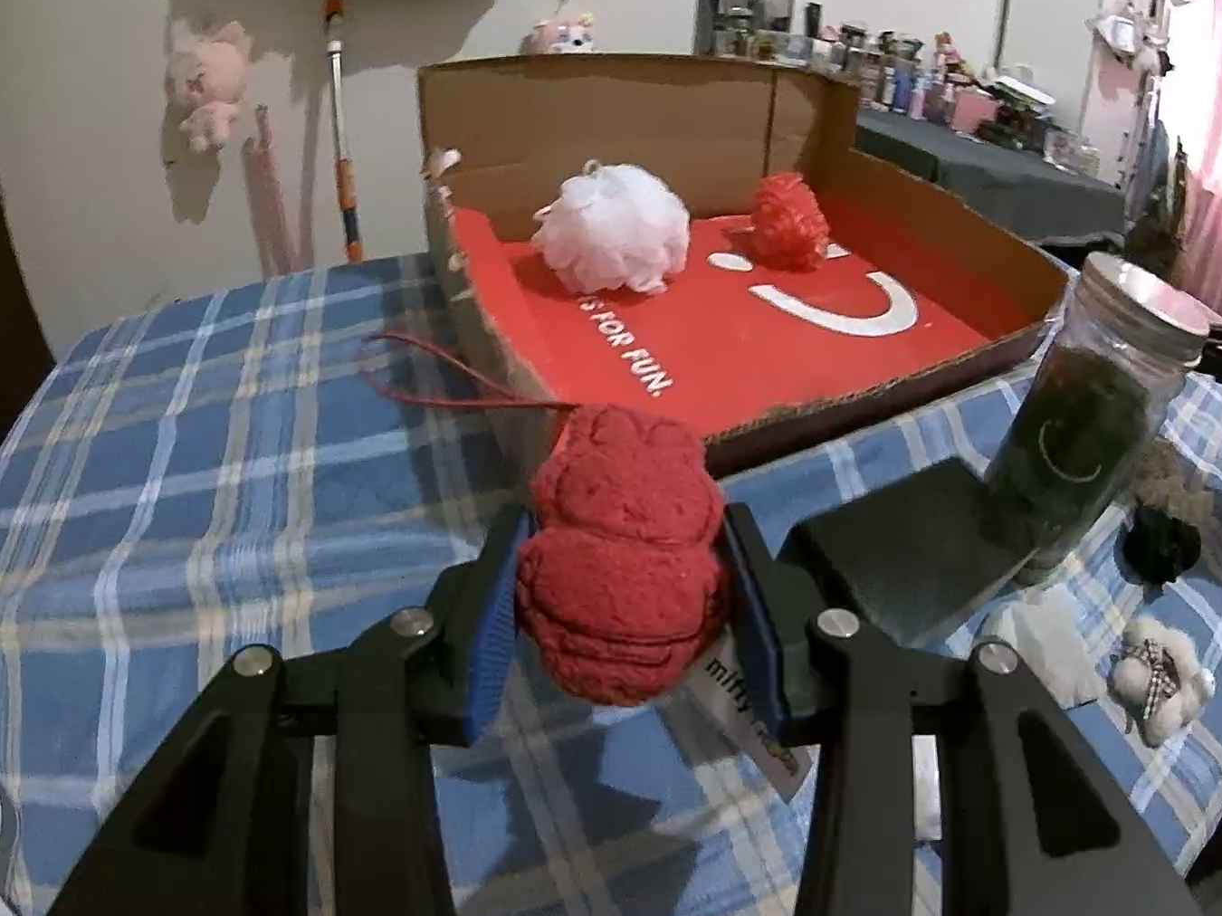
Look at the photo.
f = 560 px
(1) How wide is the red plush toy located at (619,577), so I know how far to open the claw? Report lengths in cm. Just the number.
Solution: 3.7
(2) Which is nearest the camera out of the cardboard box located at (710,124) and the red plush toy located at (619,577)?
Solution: red plush toy
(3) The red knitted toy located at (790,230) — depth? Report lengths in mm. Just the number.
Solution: 375
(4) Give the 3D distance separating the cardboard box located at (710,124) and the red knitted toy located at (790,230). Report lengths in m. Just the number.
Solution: 0.112
